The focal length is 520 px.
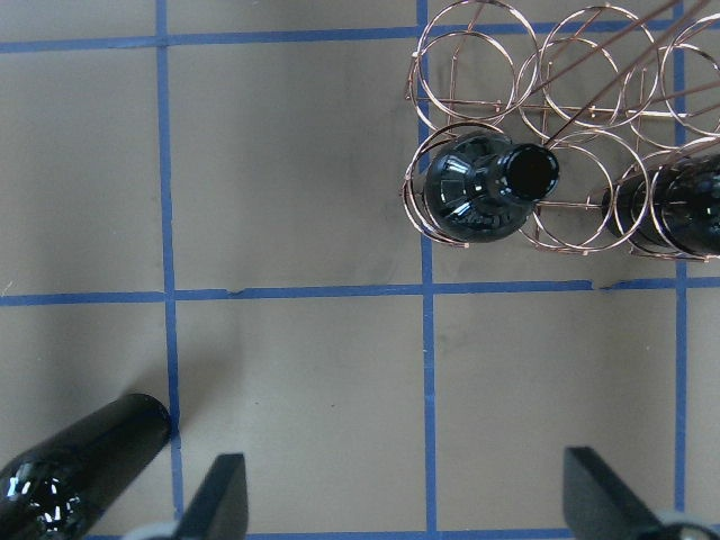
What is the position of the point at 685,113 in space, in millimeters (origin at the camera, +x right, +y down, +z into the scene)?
(294, -142, 478)

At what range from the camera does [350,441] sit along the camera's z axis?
1.631ft

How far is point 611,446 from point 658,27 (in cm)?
39.3

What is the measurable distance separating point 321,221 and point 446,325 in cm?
15.3

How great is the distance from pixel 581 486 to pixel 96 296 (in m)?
0.480

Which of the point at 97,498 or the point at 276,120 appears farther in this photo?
the point at 276,120

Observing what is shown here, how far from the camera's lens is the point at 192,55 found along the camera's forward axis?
1.586ft

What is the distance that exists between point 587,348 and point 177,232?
1.320ft

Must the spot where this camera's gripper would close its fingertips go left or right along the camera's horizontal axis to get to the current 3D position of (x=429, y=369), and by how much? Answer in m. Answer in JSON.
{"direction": "right", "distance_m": 0.048}

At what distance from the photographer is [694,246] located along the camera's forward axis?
35.1cm

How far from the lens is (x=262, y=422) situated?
49.8 cm

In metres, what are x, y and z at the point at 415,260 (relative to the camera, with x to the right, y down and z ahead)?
(0.046, -0.006, 0.489)

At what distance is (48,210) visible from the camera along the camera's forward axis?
49.2cm

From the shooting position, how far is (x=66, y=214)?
492 mm

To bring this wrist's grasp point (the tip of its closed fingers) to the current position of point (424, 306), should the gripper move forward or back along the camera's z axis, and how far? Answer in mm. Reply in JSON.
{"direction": "forward", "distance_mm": 331}

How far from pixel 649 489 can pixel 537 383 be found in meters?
0.151

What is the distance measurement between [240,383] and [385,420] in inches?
5.63

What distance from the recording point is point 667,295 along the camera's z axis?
1.594 feet

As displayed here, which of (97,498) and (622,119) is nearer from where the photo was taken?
(97,498)

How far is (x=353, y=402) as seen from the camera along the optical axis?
496 millimetres

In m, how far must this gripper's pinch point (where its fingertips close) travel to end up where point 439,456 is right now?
0.363

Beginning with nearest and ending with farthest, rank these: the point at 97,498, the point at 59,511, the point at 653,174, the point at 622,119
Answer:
the point at 59,511, the point at 97,498, the point at 653,174, the point at 622,119

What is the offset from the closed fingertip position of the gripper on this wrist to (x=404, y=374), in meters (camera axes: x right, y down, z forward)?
(0.025, 0.042, 0.334)

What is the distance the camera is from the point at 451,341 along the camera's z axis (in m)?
0.491

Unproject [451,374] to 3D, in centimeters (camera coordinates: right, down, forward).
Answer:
(8.0, 10.2, 49.3)

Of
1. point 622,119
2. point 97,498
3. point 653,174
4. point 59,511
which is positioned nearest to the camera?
point 59,511

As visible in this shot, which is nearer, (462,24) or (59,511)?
(59,511)
